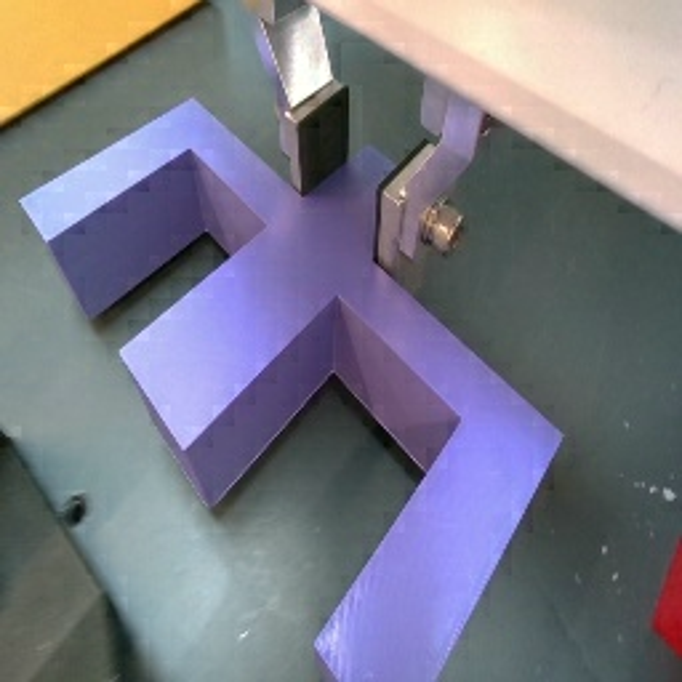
What distance is the spot at pixel (624,54) from the camera at in cm?
Answer:
5.6 centimetres
I'd like the distance from the camera to the spot at pixel (630,555). (in cm)
Answer:
13.1 centimetres
The spot at pixel (630,555) is how far from the spot at pixel (43,169) in cm?
Answer:
26.1 centimetres
What's the distance to the spot at pixel (310,438) from the camera position in cm?
Answer:
14.2 centimetres
How far does the camera sit from the spot at pixel (43,169) in cm?
Answer:
19.1 centimetres
Find the depth of the spot at pixel (494,542). (in cm)
Answer:
9.2 centimetres
